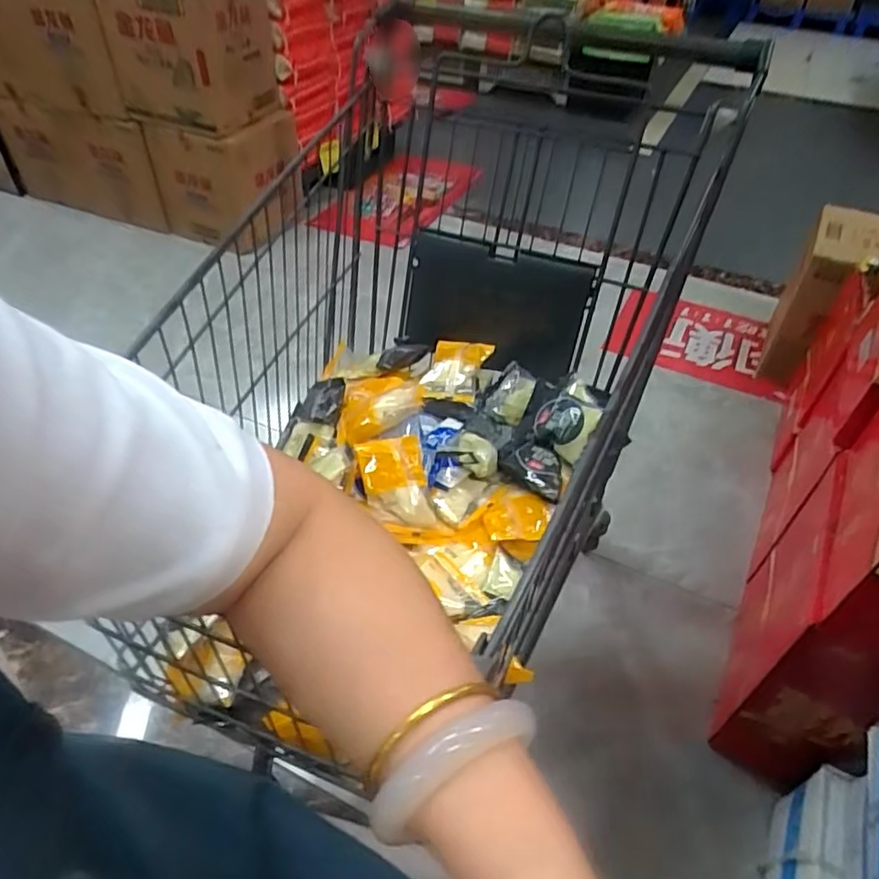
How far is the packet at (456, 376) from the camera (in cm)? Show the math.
Edge pixels: (421, 396), (494, 346)
Actual size ≈ 11.0 cm
Apparent size = √((494 - 421)² + (396 - 346)²) = 88 px
Focal length ≈ 620 px
Depth = focal length × actual size / apparent size = 620 × 11.0 / 88 = 77.5 cm
